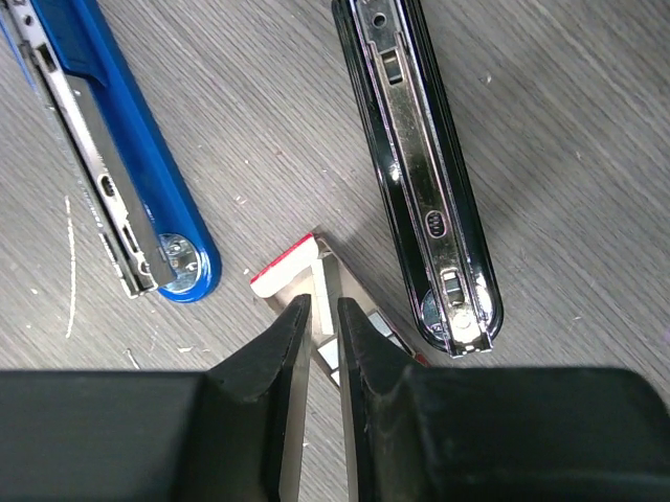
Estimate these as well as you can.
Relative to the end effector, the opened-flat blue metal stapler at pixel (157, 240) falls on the left.
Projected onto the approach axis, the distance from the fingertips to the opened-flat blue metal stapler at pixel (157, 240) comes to 37 mm.
